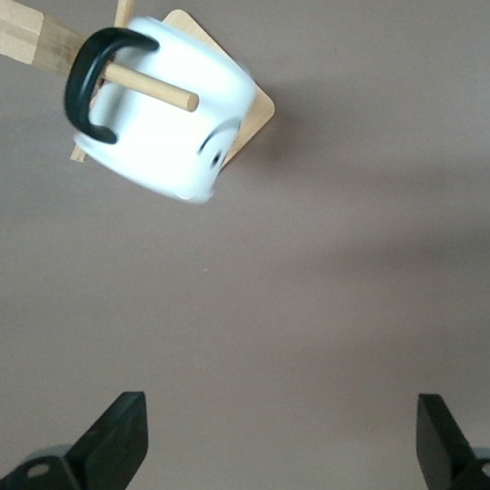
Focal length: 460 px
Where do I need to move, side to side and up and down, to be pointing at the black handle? Left: 9.2 centimetres; up: 16.0 centimetres.
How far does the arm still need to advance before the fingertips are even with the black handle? 8.1 centimetres.
